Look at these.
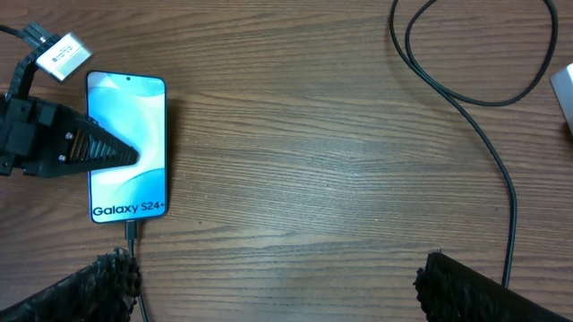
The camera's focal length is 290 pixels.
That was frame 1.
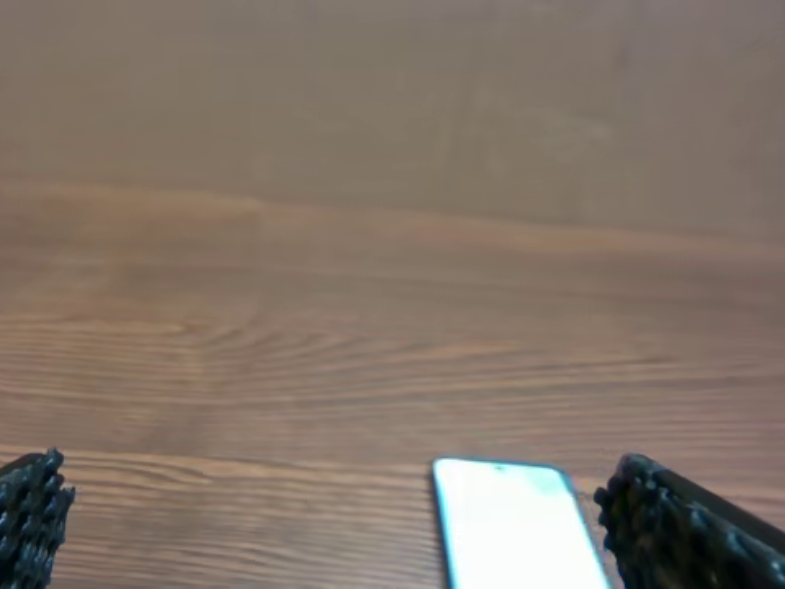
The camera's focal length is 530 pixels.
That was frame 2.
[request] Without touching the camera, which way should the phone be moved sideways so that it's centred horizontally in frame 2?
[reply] left
